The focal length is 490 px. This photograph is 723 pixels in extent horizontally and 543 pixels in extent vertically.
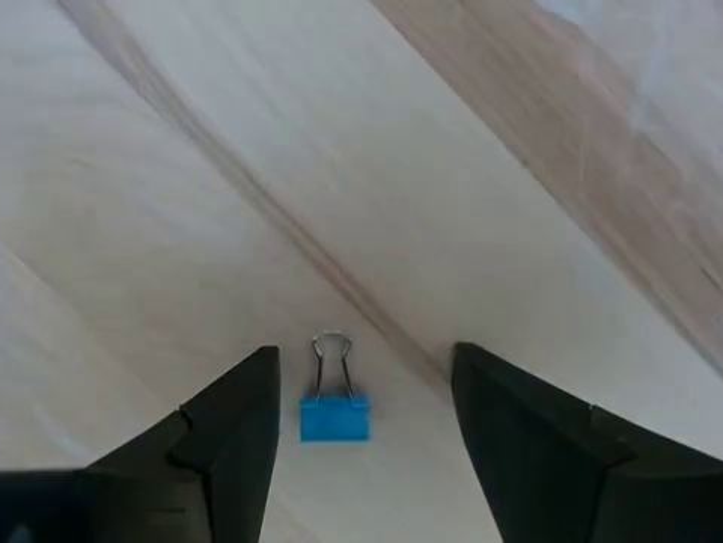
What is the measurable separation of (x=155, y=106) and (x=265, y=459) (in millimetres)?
75

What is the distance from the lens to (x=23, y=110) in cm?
9.9

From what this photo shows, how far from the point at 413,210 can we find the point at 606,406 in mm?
61

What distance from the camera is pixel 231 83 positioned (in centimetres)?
9.9

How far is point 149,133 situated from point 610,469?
0.100 meters

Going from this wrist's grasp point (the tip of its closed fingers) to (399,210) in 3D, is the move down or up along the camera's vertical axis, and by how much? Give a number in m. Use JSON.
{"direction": "up", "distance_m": 0.033}

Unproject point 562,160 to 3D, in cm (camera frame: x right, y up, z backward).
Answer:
(4.1, 2.3, -10.4)

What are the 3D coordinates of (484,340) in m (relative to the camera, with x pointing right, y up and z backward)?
(0.026, -0.015, -0.109)

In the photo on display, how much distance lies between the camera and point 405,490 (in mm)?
114

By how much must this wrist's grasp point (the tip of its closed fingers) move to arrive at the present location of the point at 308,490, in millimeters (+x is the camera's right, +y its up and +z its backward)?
(-13, -31, -3)

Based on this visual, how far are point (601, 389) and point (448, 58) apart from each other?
7.8 centimetres

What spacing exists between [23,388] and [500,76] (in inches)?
5.00

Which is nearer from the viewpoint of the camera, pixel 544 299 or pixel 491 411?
pixel 491 411

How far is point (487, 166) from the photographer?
104 mm

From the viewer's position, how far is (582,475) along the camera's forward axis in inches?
2.51

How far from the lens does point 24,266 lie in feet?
0.339

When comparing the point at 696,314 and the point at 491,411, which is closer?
the point at 491,411

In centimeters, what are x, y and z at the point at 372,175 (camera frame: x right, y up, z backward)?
(0.2, 2.0, -10.3)

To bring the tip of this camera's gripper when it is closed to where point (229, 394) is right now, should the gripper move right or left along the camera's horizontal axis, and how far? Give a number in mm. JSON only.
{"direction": "left", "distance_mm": 21}

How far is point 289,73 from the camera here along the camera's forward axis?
99 mm

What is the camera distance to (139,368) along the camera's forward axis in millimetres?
108

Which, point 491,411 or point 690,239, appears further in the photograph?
point 690,239

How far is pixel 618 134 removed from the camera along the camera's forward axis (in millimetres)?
104

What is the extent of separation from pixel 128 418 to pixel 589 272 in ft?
0.355

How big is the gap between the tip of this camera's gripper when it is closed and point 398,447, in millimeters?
22
